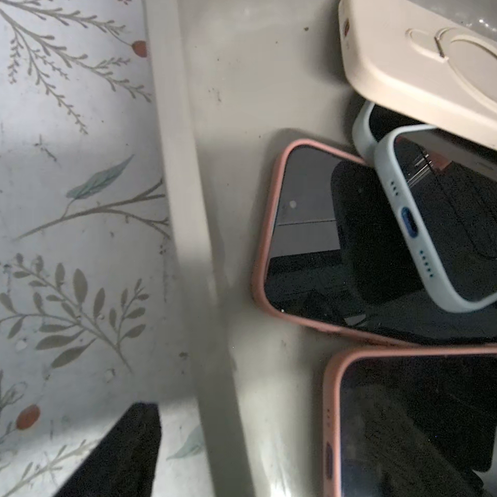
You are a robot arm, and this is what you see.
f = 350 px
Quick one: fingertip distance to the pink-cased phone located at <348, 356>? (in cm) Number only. 4.7
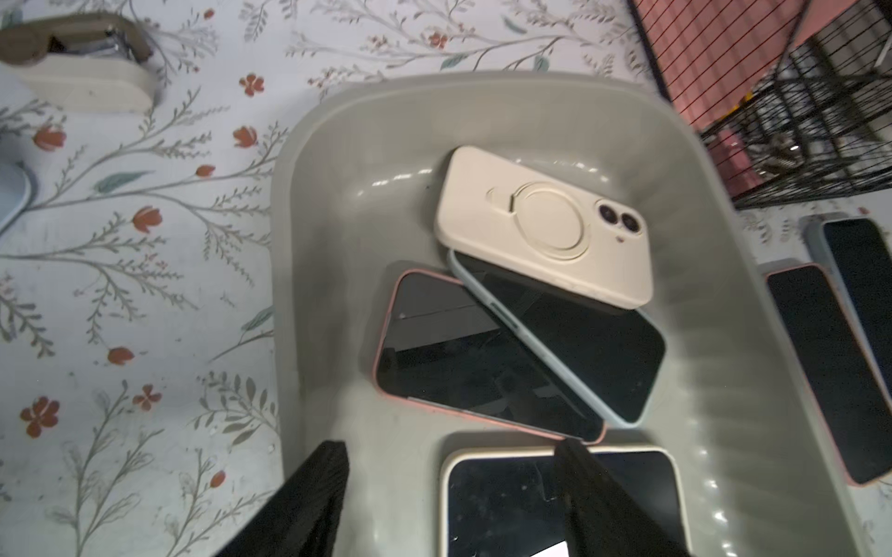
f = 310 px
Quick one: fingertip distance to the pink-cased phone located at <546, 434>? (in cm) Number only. 11.6
